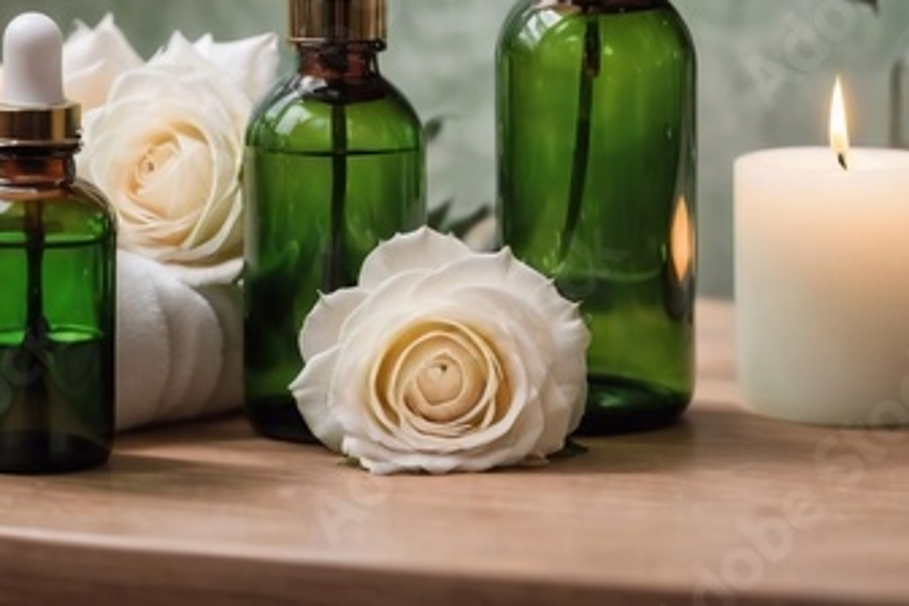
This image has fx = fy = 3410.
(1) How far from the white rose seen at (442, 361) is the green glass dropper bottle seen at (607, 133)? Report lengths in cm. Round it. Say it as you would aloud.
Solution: Eight centimetres
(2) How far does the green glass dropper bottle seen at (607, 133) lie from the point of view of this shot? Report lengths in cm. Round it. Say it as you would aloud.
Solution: Ninety-two centimetres
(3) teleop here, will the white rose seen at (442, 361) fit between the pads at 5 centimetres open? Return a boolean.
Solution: False
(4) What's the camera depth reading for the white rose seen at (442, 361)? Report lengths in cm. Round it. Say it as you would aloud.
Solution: Eighty-seven centimetres
